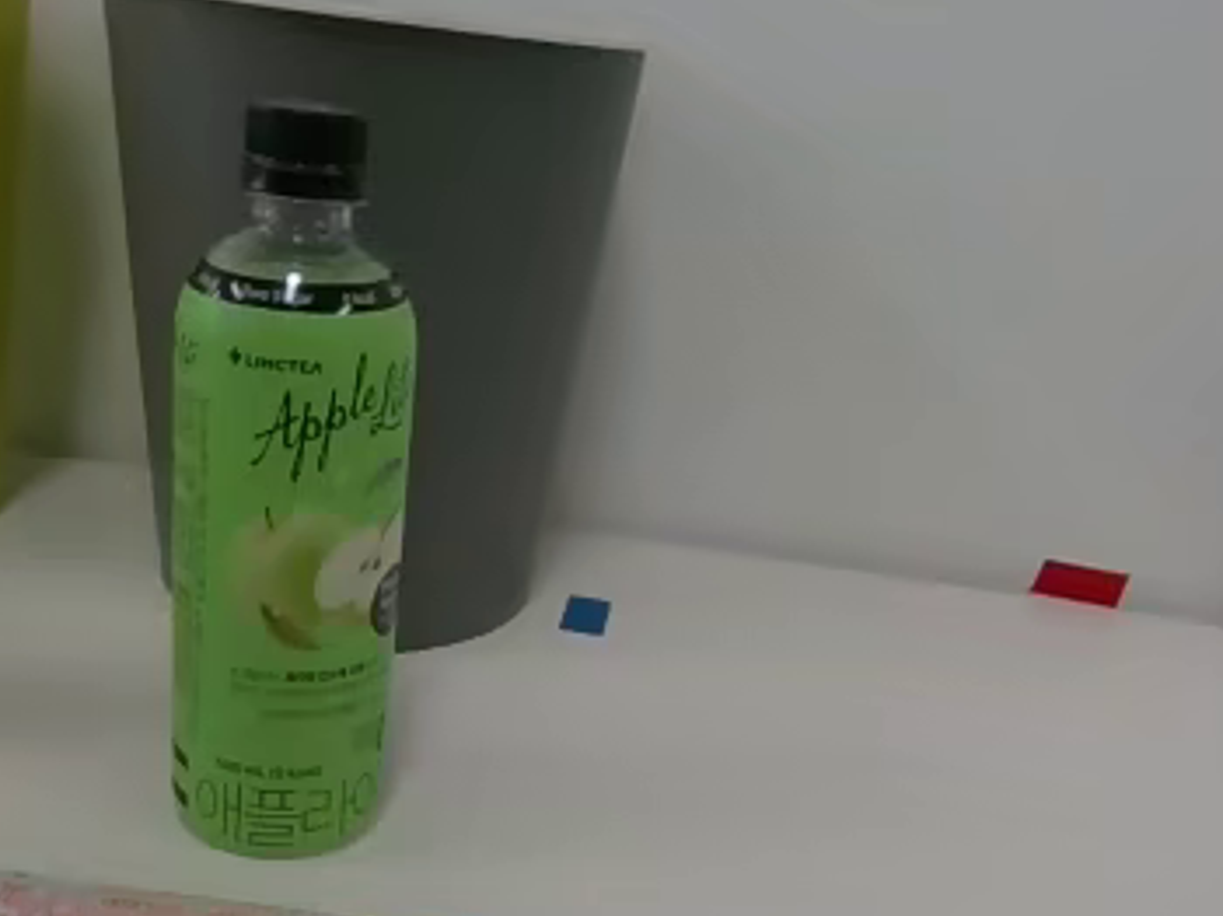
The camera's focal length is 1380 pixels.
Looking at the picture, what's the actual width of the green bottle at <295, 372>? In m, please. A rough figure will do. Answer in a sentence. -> Width-wise, the green bottle at <295, 372> comes in at 0.06m.
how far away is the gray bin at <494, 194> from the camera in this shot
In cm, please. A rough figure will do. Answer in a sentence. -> The gray bin at <494, 194> is at a depth of 46cm.
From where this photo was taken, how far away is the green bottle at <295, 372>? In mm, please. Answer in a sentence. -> In camera coordinates, the green bottle at <295, 372> has a depth of 339mm.
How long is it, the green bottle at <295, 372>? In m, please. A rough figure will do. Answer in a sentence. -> In real life, the green bottle at <295, 372> is about 0.20m long.
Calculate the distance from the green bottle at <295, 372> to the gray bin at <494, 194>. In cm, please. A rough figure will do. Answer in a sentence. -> Taking depth into account, the green bottle at <295, 372> and the gray bin at <494, 194> are 15cm apart.
